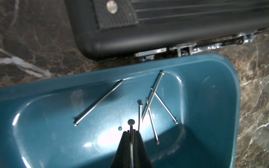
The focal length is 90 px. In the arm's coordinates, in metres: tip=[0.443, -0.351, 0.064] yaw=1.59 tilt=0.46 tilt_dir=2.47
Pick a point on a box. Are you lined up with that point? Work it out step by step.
Box: at (43, 145)
Where the gripper would land: (123, 116)
Error right in the picture ≈ -0.094 m
Error up in the picture ≈ -0.019 m
Picture right, in the arm's axes = (cos(yaw), sin(yaw)) = (cos(1.59), sin(1.59)) = (-0.019, 1.000)
Picture up, in the arm's axes = (-sin(yaw), cos(yaw)) = (-1.000, -0.019)
Move = error right · picture right + error up · picture up = -0.094 · (-0.019, 1.000) + (-0.019) · (-1.000, -0.019) = (0.021, -0.094) m
Goal = tip + move = (0.443, -0.351) + (0.021, -0.094) = (0.464, -0.445) m
Distance to move = √(0.021² + (-0.094)²) = 0.096 m
Lined up (within 0.02 m)? 0.096 ≥ 0.02, so no
